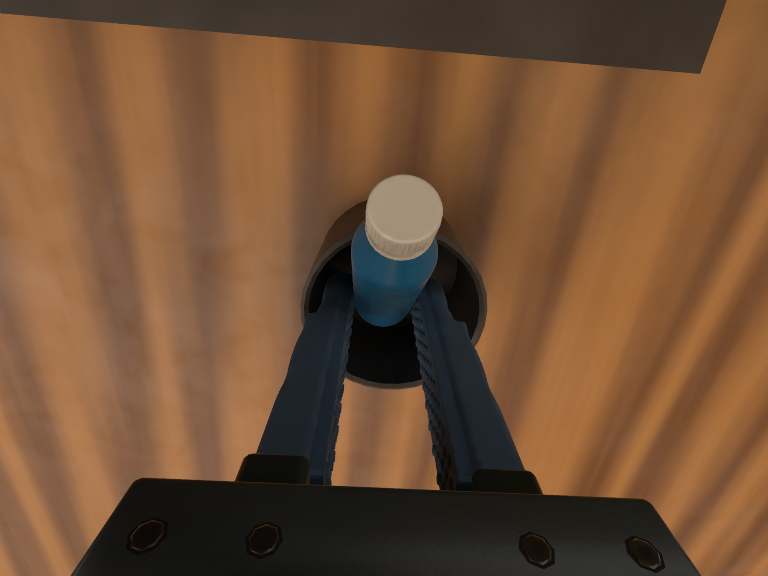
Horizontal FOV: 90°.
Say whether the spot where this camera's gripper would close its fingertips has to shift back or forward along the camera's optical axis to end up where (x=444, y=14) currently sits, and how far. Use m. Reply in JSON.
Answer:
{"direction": "back", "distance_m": 0.019}

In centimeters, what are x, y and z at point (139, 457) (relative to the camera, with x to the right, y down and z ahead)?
(-15.8, 10.9, 24.7)

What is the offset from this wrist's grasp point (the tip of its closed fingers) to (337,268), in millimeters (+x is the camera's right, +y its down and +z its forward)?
(-23, -12, 22)

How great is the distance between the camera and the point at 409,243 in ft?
0.28

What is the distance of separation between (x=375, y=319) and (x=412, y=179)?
0.251ft

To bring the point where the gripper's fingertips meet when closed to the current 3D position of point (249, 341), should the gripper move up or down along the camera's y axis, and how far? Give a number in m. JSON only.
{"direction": "down", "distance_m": 0.027}

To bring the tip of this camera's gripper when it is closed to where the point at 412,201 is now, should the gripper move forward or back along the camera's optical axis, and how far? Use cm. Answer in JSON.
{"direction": "back", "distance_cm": 8.0}

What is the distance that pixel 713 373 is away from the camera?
8.77 inches

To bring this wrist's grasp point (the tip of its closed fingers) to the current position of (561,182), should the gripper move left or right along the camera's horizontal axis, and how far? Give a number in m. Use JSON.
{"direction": "right", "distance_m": 0.082}

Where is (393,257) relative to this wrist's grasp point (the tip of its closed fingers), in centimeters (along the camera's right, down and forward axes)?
(0.2, -1.0, -7.3)

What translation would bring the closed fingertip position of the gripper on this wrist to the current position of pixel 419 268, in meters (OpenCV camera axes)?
(0.010, -0.008, -0.062)

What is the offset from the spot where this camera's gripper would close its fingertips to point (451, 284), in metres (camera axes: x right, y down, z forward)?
(0.034, -0.004, 0.026)

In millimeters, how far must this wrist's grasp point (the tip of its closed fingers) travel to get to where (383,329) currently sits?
39

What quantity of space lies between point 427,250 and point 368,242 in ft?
0.05

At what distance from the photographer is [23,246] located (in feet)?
0.61

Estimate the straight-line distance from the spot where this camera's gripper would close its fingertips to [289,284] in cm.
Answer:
5.6

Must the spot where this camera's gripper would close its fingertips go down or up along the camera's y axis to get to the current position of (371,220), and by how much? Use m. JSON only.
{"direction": "up", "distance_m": 0.017}

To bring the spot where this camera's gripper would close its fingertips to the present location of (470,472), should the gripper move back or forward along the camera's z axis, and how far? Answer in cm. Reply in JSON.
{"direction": "back", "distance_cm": 9.2}

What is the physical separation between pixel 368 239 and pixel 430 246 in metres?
0.02

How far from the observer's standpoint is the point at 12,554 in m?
0.29
